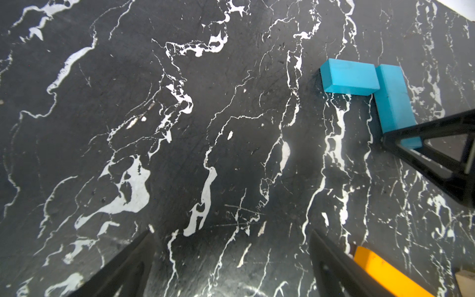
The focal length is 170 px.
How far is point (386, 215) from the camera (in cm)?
16.2
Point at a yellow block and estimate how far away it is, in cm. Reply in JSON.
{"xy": [398, 284], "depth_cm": 13.3}
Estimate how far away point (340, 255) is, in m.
0.074
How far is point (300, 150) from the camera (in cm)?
16.1
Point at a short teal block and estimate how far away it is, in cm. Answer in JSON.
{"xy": [347, 76], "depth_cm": 17.6}
